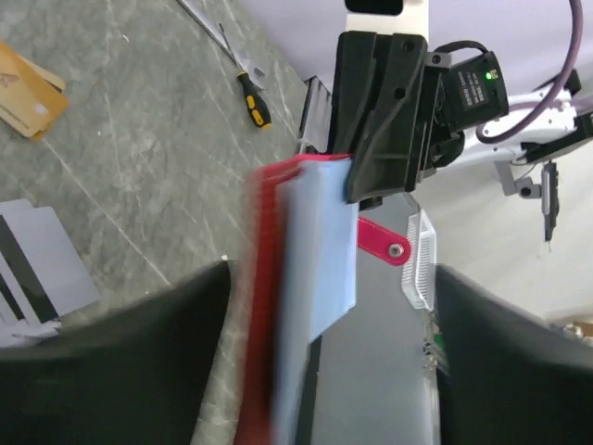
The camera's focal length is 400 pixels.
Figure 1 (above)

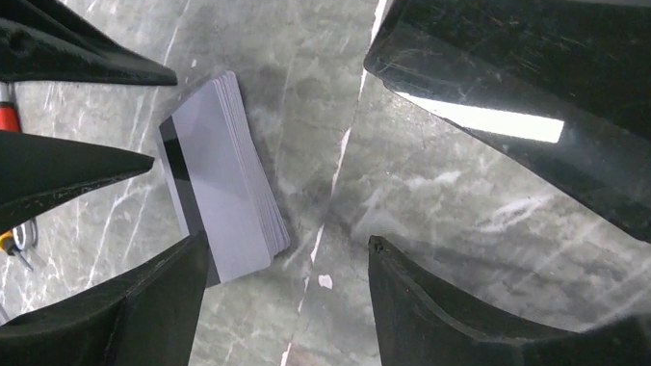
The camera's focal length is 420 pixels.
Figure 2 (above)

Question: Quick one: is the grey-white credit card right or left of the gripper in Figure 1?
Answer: left

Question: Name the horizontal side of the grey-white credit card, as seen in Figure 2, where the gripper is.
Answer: right

